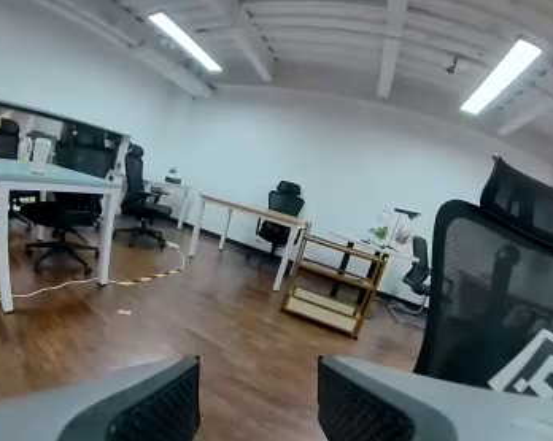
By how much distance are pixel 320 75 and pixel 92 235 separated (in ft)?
12.128

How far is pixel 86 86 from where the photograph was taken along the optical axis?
2553 mm

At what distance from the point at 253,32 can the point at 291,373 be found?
3.550 metres

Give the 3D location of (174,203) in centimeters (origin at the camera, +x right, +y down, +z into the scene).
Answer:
(-184.2, -32.5, 411.6)

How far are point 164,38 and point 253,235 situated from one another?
3.172 meters

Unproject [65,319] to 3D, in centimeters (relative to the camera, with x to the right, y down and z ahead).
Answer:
(-115.7, 52.8, 97.4)

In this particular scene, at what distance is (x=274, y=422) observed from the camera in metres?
0.816

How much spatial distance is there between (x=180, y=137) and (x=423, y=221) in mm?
4165

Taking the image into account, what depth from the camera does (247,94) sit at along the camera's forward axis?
3715 millimetres

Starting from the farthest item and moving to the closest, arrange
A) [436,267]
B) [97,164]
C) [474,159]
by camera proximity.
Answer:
[474,159] → [97,164] → [436,267]

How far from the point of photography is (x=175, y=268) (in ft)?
7.184

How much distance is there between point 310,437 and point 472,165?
11.691 ft

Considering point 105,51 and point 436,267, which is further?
point 105,51

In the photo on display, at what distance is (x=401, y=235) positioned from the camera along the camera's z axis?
94.61 inches

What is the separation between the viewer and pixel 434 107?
2.810m

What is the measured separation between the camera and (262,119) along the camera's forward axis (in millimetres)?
3638

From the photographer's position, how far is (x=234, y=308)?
176.3cm

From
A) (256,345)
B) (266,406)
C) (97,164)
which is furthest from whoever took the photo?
(97,164)

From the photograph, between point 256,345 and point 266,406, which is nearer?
point 266,406

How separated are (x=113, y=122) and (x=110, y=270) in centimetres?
271.6

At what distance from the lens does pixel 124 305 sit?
1.330 metres

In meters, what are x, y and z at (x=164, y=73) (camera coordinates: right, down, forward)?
(-1.697, -2.334, 3.250)

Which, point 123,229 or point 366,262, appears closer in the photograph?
point 123,229
